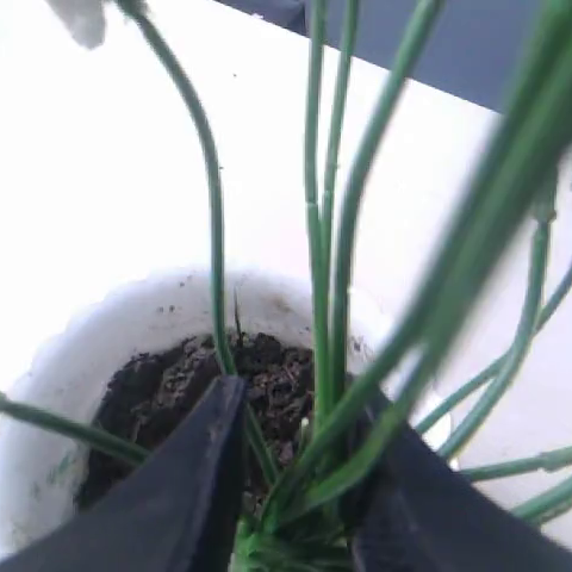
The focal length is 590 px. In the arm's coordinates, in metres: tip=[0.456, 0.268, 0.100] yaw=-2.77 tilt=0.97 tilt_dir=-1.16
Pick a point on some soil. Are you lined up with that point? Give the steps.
Soil: pixel (167, 387)
Going straight down, the gripper lands at: (304, 537)
Gap right in the picture ~ -0.045 m
Gap up in the picture ~ 0.035 m
Picture right, in the arm's axes = (cos(yaw), sin(yaw)) = (cos(-2.77), sin(-2.77)) = (-0.932, -0.363)
Picture up, in the arm's axes = (-sin(yaw), cos(yaw)) = (0.363, -0.932)
Move = gap right * picture right + gap up * picture up = -0.045 * (-0.932, -0.363) + 0.035 * (0.363, -0.932) = (0.055, -0.016) m
New position = tip + move = (0.456, 0.268) + (0.055, -0.016) = (0.511, 0.252) m
Length of the move = sqrt(0.055**2 + (-0.016)**2) = 0.057 m
Lined up (within 0.02 m)? 0.057 >= 0.02, so no
